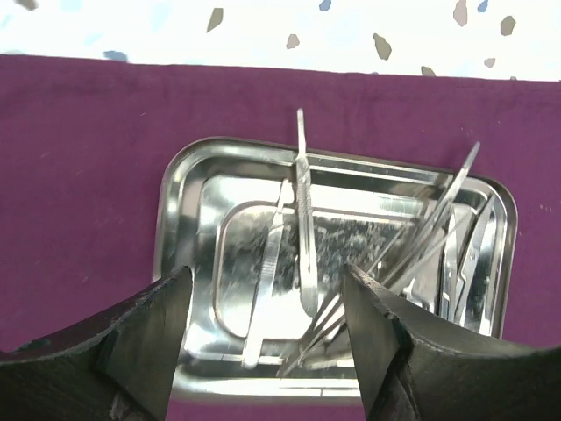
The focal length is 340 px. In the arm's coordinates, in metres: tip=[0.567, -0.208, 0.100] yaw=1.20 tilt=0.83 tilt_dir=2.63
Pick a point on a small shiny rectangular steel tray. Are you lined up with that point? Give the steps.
Small shiny rectangular steel tray: at (173, 220)
Spot straight below the gripper: (253, 248)
Offset right in the image ≈ -0.050 m
Offset up in the image ≈ 0.018 m
Image right, in the arm's axes = (cos(yaw), sin(yaw)) = (cos(1.20), sin(1.20)) = (0.362, 0.932)
Image up, in the arm's axes = (-sin(yaw), cos(yaw)) = (-0.932, 0.362)
Move = offset right * image right + offset up * image up = -0.050 * (0.362, 0.932) + 0.018 * (-0.932, 0.362) = (-0.035, -0.040) m
New position = tip + move = (0.567, -0.208) + (-0.035, -0.040) = (0.532, -0.248) m
Distance to move = sqrt((-0.035)^2 + (-0.040)^2) = 0.053 m
Lined up (within 0.02 m)? 0.053 >= 0.02, so no
